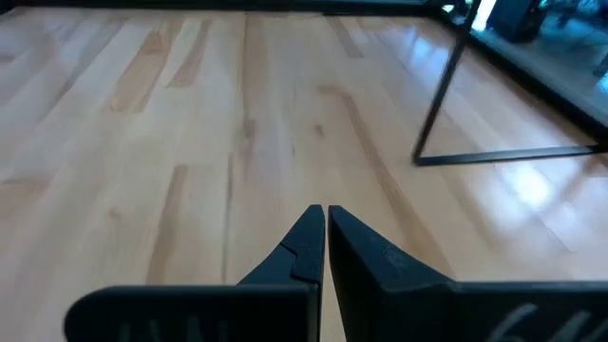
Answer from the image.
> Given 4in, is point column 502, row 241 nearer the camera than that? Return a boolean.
false
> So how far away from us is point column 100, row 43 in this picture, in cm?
Roughly 42.1cm.
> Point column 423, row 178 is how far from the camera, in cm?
Maybe 25.7cm.
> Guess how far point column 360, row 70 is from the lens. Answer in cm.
Maybe 39.8cm.
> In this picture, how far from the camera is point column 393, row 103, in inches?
I'd estimate 13.5in.
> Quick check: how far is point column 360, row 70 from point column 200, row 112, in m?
Approximately 0.209m.
